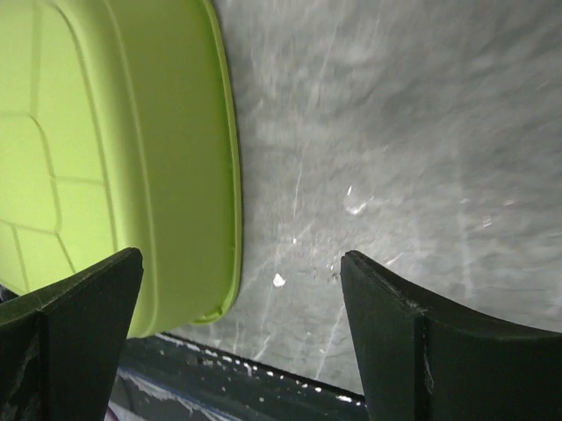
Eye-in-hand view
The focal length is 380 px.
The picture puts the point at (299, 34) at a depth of 8.3 inches.
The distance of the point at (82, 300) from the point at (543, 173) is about 7.3 inches.
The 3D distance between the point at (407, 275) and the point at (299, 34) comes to 5.8 inches.
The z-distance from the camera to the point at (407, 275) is 8.5 inches.
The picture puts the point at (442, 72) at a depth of 7.1 inches.
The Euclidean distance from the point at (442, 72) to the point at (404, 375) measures 5.7 inches.
